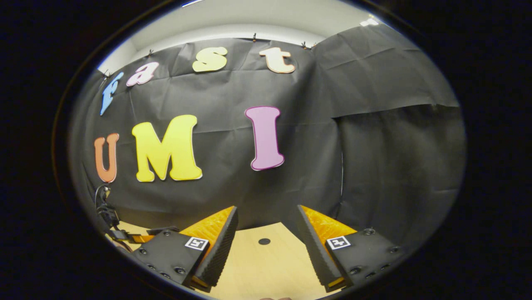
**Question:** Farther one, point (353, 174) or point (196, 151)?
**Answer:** Point (353, 174) is the more distant one.

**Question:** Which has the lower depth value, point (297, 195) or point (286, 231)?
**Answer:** I'd say point (286, 231).

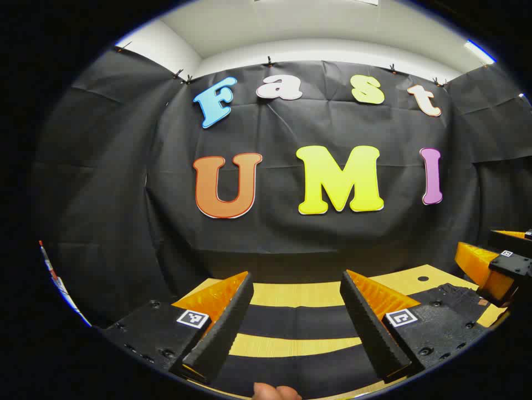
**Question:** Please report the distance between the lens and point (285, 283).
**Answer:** It's 28.5 inches away.

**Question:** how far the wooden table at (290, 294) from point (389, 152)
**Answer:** Close to 33.3 inches.

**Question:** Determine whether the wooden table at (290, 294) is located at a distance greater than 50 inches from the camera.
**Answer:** no

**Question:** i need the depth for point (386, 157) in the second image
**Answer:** It's roughly 26.7 inches from the lens.

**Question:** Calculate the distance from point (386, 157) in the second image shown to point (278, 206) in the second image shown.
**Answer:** That's roughly 22.8 inches.

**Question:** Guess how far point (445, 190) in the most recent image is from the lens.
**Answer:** Close to 23.2 inches.

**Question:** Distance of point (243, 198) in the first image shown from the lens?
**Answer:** Somewhere near 22.0 inches.

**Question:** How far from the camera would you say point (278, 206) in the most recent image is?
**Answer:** Close to 29.5 inches.

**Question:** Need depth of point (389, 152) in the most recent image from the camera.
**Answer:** Looks like 26.7 inches.

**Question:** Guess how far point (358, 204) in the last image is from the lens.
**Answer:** Roughly 26.5 inches.

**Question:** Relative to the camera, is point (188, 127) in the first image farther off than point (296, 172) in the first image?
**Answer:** no

